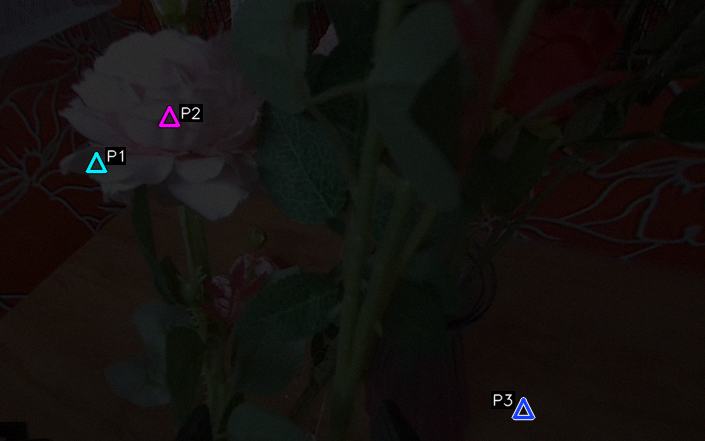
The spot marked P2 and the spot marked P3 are 46.5 cm apart.
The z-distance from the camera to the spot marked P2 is 10.0 cm.
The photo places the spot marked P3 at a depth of 44.6 cm.
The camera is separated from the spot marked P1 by 10.4 cm.
